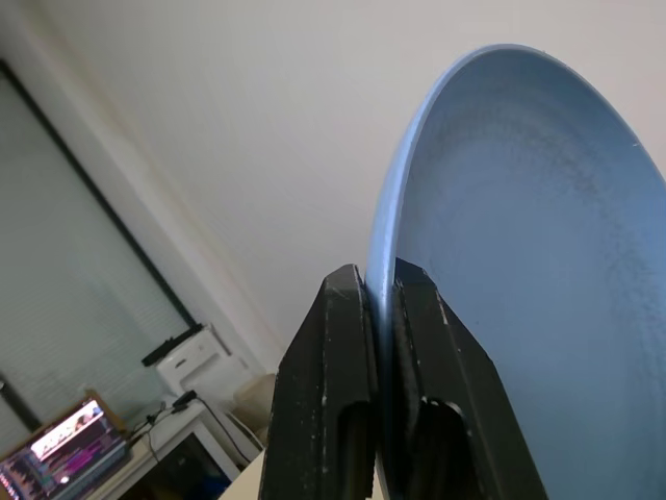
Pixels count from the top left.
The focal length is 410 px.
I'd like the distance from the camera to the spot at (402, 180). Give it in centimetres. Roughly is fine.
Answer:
8 centimetres
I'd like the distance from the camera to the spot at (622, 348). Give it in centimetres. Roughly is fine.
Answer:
18 centimetres
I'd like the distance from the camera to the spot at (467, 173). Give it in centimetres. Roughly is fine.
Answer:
14 centimetres
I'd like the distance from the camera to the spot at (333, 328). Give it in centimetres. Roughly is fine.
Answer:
7 centimetres
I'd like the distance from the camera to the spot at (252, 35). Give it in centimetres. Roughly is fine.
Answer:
86 centimetres
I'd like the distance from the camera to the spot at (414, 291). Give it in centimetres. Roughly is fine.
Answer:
7 centimetres
